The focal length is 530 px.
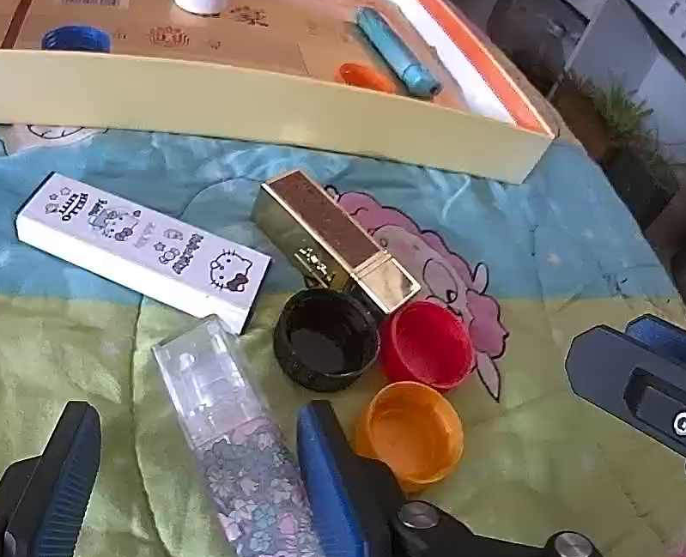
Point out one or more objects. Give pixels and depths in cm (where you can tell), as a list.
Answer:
- white cartoon box (142,259): 14.2 cm
- orange-rimmed cardboard tray (211,97): 18.4 cm
- gold box (330,238): 16.6 cm
- clear floral case (254,480)
- blue cap (77,39): 19.4 cm
- orange cap (364,75)

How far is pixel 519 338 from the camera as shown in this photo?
197 millimetres

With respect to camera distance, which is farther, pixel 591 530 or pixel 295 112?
pixel 295 112

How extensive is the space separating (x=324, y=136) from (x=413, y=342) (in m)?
0.096

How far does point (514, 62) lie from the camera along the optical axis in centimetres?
161.2

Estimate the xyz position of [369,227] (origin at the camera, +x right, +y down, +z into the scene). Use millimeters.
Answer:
(10, -19, 200)

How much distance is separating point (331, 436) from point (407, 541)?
34mm

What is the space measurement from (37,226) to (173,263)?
0.142 feet

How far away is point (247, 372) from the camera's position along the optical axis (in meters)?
0.128

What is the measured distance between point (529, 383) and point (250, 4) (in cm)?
25.0

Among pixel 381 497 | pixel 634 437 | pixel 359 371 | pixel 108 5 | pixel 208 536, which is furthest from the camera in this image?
pixel 108 5

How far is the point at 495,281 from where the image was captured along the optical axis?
211mm

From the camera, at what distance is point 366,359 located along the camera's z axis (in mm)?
153

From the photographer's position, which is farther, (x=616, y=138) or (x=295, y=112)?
(x=616, y=138)

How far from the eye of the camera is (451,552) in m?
0.075

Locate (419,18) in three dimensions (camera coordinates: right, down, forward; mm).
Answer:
(65, -185, 353)

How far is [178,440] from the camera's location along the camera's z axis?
4.94 inches

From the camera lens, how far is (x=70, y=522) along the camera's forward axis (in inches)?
3.21
